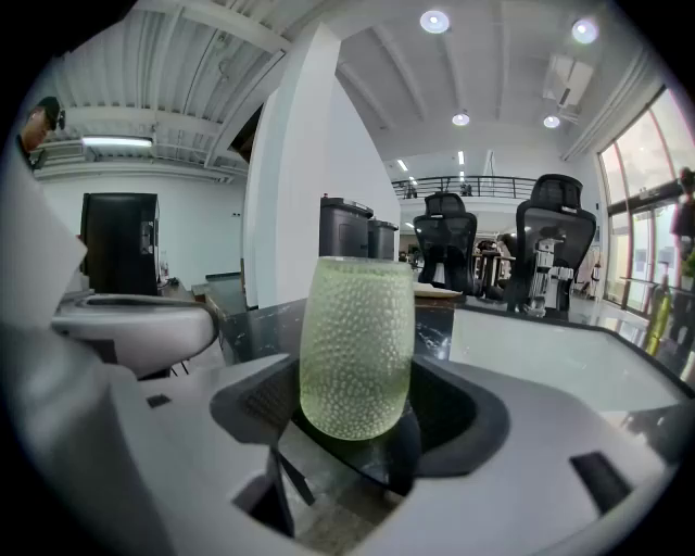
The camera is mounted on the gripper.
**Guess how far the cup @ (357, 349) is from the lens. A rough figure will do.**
Approximately 8 centimetres.

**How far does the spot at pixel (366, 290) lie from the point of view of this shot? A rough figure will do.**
Approximately 8 centimetres.

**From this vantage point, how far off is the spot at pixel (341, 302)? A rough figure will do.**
Approximately 8 centimetres.

